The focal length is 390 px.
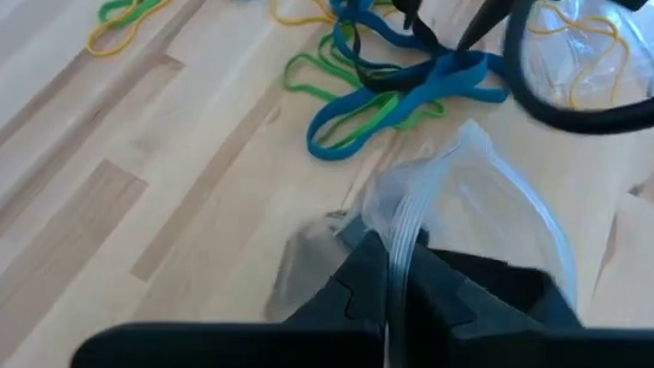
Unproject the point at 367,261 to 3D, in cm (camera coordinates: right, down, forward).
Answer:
(0.9, 1.6, 8.2)

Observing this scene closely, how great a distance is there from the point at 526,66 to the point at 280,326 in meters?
0.352

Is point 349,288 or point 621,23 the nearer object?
point 349,288

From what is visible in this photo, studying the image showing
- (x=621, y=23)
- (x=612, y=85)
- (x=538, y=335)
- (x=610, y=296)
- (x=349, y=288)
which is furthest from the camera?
(x=621, y=23)

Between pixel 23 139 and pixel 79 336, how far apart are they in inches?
6.39

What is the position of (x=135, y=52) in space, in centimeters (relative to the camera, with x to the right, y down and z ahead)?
(-16.5, -11.4, 33.6)

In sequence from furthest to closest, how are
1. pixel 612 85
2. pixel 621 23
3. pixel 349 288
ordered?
pixel 621 23, pixel 612 85, pixel 349 288

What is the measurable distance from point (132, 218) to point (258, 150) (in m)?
0.101

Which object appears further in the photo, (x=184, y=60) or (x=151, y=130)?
(x=184, y=60)

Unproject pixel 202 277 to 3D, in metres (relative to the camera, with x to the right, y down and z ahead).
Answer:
(-0.083, 0.062, 0.260)

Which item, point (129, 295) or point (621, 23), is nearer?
point (129, 295)

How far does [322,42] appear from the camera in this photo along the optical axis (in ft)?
1.100

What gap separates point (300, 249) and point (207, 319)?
7.4 centimetres

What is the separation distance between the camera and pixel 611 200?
0.906 ft

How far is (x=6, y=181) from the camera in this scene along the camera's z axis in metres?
0.290

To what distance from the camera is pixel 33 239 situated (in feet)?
0.894

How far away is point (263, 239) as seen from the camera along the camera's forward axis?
0.270 metres

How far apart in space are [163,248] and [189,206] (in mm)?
33

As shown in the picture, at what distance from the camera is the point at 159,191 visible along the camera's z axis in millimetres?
285

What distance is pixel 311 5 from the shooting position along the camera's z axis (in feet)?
1.164

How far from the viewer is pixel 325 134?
30.1 centimetres

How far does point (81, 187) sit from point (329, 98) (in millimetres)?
197

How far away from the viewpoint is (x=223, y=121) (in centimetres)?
30.7
